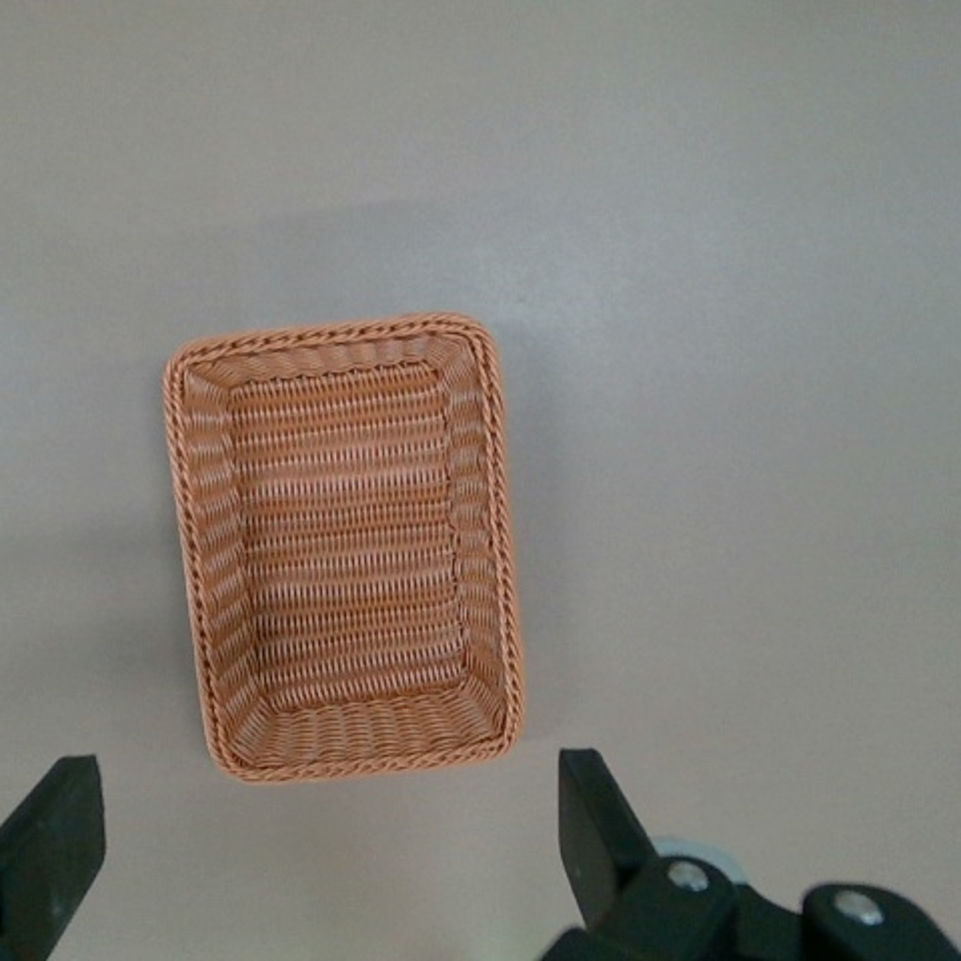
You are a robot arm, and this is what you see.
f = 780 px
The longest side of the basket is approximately 34 cm.
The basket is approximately 24 cm in width.
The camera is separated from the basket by 63 cm.
